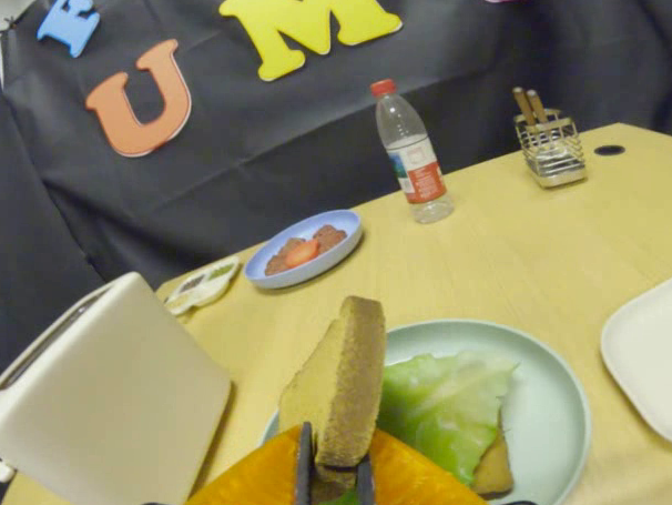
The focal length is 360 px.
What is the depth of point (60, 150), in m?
0.71
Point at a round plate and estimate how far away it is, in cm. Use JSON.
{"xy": [343, 219], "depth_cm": 61.9}
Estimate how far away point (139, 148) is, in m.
0.76
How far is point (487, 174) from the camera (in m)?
0.60
